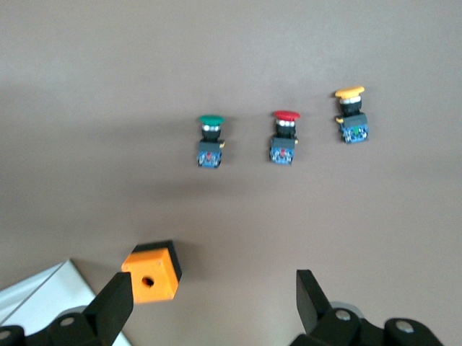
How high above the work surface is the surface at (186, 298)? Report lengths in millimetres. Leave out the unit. 0
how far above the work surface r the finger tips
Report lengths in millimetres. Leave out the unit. 301
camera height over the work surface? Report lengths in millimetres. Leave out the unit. 439
